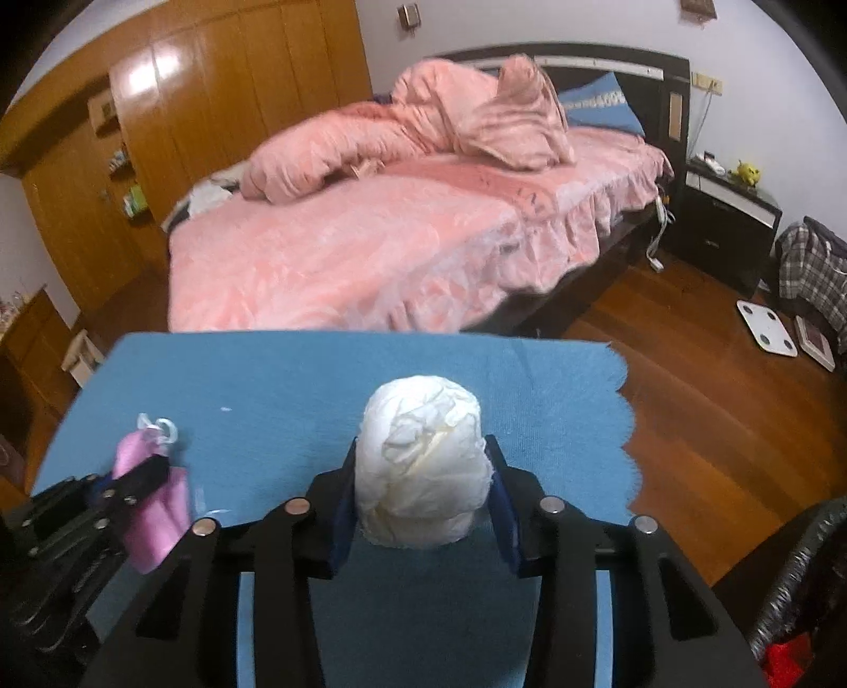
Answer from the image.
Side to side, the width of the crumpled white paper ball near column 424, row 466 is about 4.1cm.
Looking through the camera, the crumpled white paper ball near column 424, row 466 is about 8.6cm away.
